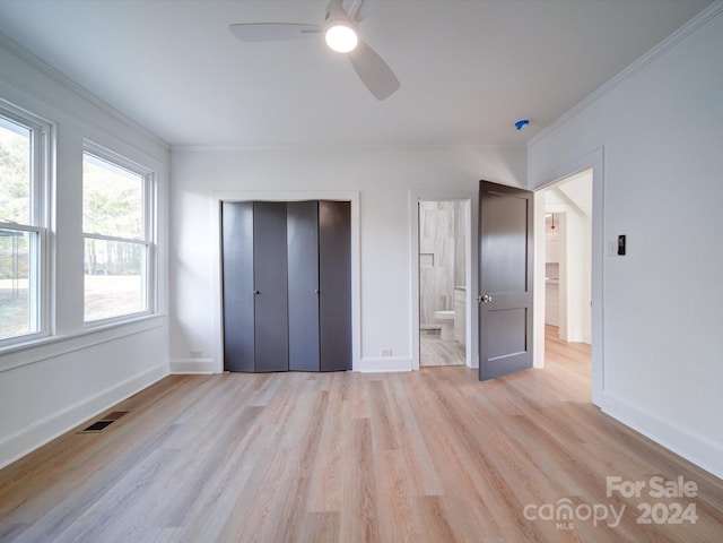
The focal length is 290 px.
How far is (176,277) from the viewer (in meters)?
3.36

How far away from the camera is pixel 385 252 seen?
11.1 feet

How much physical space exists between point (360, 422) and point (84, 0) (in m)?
3.04

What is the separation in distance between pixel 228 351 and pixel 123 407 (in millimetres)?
1025

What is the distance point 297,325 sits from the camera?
3342mm

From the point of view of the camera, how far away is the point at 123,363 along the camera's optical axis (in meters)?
2.71

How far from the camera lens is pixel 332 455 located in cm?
185

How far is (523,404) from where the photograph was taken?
2.51 m

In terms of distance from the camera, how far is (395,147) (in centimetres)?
337

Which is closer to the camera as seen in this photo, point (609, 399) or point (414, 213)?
point (609, 399)

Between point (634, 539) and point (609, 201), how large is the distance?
85.0 inches

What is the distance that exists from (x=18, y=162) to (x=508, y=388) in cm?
427

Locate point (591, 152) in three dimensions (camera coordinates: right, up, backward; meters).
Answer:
(1.95, 1.01, -2.48)

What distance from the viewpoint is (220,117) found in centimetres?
271

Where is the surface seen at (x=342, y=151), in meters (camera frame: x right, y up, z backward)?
(-0.21, 1.38, -3.36)

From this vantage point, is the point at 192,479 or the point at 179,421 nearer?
the point at 192,479

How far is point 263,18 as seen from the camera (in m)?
1.66

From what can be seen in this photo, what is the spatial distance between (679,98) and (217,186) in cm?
395

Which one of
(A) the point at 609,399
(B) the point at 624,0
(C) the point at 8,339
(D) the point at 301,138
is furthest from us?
(D) the point at 301,138

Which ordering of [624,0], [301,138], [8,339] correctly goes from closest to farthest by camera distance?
[624,0] → [8,339] → [301,138]

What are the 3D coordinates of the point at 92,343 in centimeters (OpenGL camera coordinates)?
(-220, -59, -239)

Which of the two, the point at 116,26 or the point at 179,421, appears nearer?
the point at 116,26

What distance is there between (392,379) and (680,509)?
209 cm
